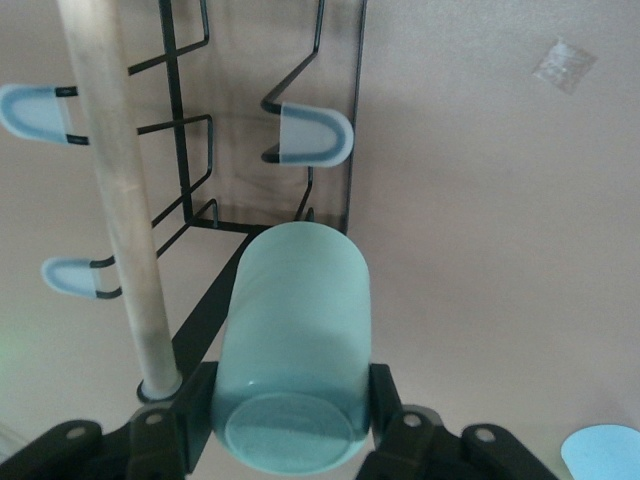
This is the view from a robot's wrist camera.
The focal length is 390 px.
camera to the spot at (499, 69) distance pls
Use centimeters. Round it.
24
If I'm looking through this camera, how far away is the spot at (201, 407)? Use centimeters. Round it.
13
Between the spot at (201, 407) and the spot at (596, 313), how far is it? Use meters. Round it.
0.32
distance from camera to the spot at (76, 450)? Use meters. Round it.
0.10
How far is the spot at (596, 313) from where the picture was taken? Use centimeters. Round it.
31
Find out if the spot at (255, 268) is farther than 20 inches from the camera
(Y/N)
N
